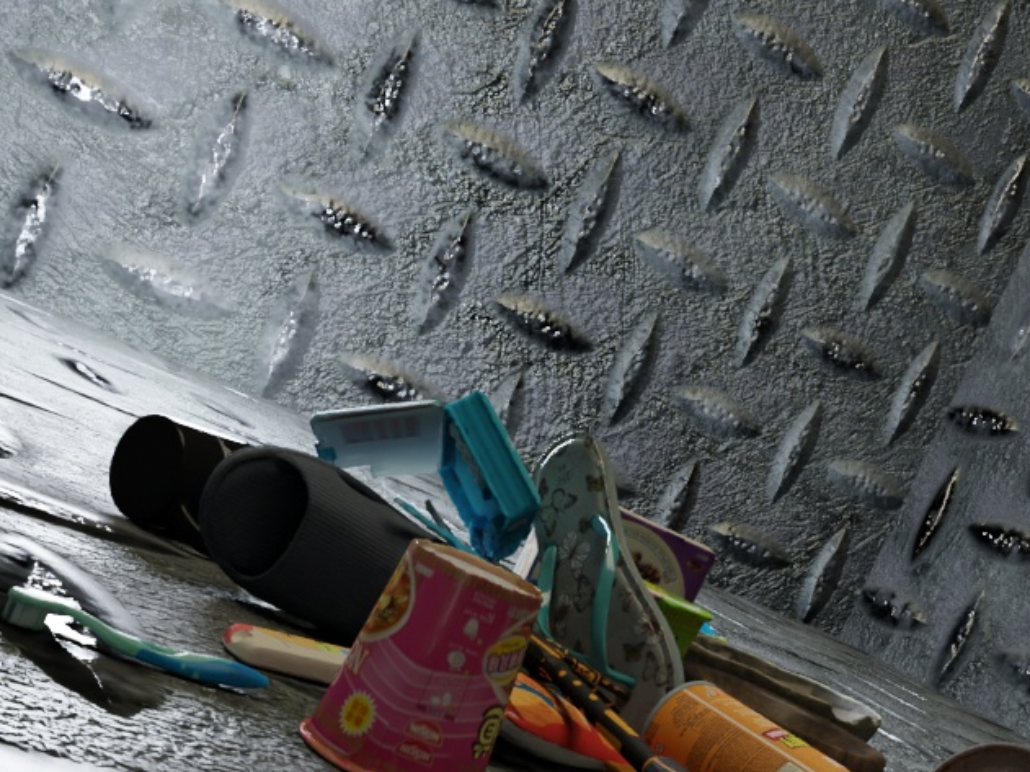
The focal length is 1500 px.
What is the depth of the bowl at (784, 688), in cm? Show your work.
Edges: (692, 644), (878, 728)
Real span parallel to the image plane: about 16.7 cm
Span in pixels = sqrt((878 - 692)^2 + (728 - 644)^2) = 204 px
Distance from the camera = focal length * real span / span in pixels = 1500 * 16.7 / 204 = 122.8 cm
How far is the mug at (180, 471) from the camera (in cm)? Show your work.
Edges: (138, 418), (206, 550)
Real span parallel to the image plane: about 10.7 cm
Span in pixels = sqrt((206 - 138)^2 + (550 - 418)^2) = 148 px
Distance from the camera = focal length * real span / span in pixels = 1500 * 10.7 / 148 = 108.4 cm
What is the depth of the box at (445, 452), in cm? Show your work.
Edges: (315, 414), (523, 542)
Real span parallel to the image plane: about 17.7 cm
Span in pixels = sqrt((523 - 315)^2 + (542 - 414)^2) = 244 px
Distance from the camera = focal length * real span / span in pixels = 1500 * 17.7 / 244 = 108.8 cm
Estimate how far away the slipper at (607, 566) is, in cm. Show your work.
Edges: (542, 459), (643, 728)
Real span parallel to the image plane: about 20.0 cm
Span in pixels = sqrt((643 - 542)^2 + (728 - 459)^2) = 287 px
Distance from the camera = focal length * real span / span in pixels = 1500 * 20.0 / 287 = 104.5 cm
